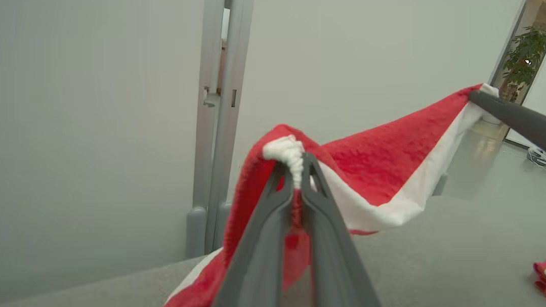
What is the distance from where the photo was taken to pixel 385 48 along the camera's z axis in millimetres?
600

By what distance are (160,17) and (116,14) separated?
0.06m

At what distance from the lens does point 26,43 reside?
32.8 centimetres

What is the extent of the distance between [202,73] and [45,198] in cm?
33.0

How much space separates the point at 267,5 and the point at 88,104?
33.9 centimetres

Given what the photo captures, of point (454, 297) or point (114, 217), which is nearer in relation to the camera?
point (454, 297)

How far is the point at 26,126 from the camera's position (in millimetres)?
366

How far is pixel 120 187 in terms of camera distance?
0.46 m

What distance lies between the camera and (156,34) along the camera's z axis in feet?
1.27

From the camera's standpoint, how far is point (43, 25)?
32.7 centimetres

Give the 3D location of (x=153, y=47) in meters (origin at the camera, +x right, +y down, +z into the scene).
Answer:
(-0.188, -0.167, 0.394)

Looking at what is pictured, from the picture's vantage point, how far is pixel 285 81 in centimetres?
51.9

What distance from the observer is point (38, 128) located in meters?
0.37

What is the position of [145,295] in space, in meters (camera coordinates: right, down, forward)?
(-0.113, 0.127, 0.227)

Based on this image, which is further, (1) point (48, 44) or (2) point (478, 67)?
(2) point (478, 67)

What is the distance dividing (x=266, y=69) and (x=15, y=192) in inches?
18.24

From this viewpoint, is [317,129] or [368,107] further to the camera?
[368,107]
